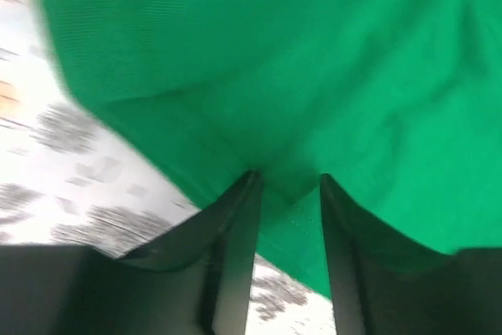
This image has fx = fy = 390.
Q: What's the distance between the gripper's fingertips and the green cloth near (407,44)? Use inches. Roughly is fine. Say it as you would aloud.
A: three inches
